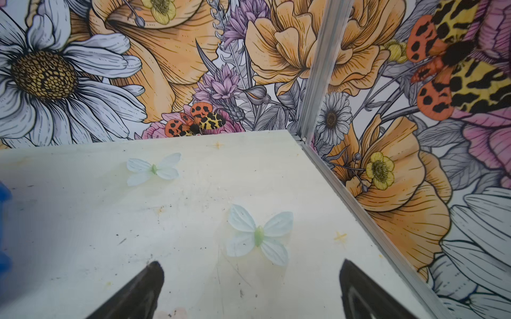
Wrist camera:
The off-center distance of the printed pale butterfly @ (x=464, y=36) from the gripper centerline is 0.260 m to the right.
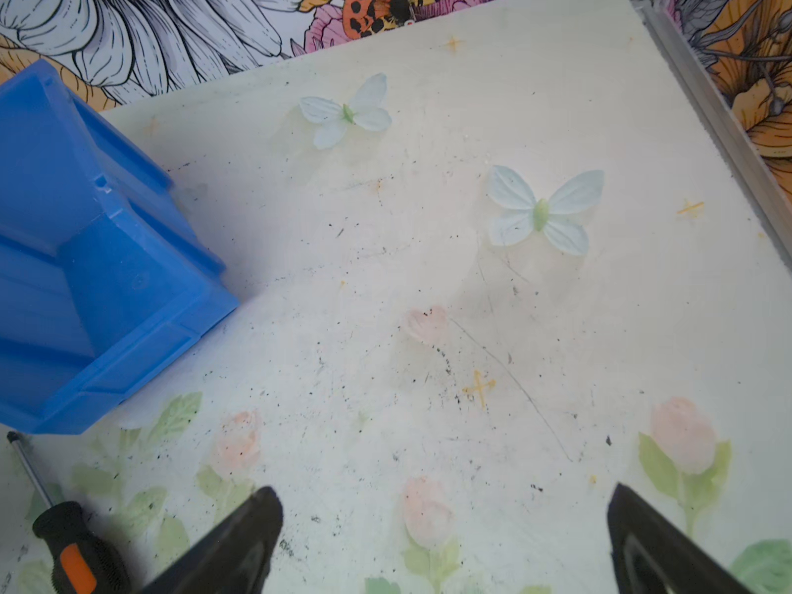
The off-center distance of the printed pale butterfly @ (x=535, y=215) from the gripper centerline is 0.089 m to the right.
